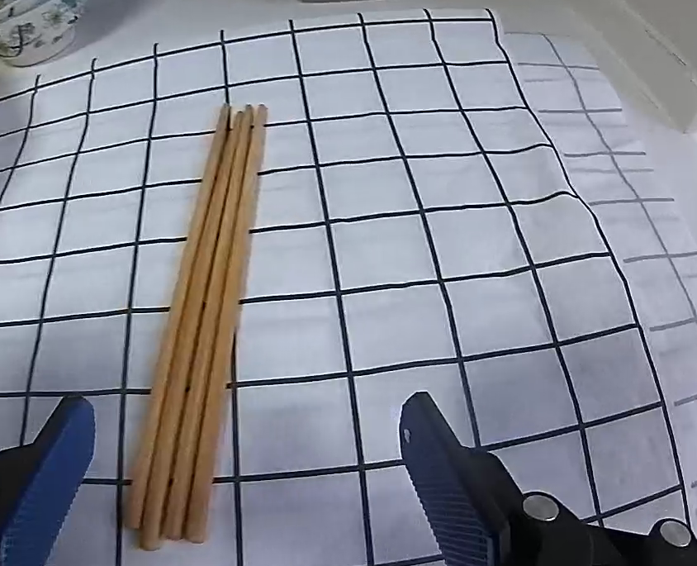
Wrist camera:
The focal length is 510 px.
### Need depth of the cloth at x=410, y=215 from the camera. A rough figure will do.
25 centimeters

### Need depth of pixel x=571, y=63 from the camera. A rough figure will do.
32 centimeters

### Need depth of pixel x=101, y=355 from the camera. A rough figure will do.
20 centimeters

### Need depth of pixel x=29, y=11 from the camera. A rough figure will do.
28 centimeters

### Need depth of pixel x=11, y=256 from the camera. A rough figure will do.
23 centimeters

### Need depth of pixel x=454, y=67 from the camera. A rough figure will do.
31 centimeters

